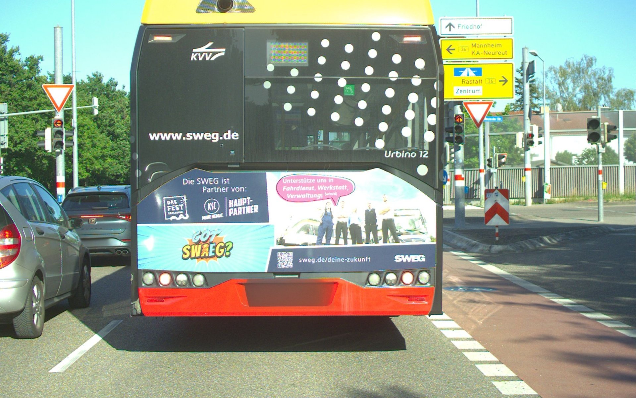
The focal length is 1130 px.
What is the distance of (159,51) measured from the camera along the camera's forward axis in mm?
9044

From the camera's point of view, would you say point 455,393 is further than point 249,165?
No

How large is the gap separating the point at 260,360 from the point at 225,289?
76 cm

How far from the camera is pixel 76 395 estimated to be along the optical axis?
807 centimetres

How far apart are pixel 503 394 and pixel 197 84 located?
338 centimetres

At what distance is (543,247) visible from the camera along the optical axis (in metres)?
23.8

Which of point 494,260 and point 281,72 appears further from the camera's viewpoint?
point 494,260

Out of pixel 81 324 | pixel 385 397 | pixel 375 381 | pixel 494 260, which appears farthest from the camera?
pixel 494 260

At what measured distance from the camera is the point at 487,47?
30.6 metres

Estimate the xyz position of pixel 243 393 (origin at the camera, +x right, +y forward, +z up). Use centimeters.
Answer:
(-51, 805, -140)

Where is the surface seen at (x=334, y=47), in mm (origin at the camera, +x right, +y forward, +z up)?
(147, 9015, 1165)

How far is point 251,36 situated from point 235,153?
0.92 meters

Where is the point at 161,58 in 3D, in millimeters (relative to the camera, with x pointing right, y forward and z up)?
(-1236, 9093, 1087)

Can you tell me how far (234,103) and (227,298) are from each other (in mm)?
1538

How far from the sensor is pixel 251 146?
9.01m

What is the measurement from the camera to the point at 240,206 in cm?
905

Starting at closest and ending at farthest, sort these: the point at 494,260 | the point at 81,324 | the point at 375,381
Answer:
the point at 375,381, the point at 81,324, the point at 494,260

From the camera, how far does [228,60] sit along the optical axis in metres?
9.04

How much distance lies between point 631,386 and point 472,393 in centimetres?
125

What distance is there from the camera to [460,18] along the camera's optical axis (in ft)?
101

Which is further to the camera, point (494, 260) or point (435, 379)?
point (494, 260)

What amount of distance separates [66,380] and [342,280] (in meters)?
2.28

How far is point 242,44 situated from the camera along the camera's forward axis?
29.4 feet
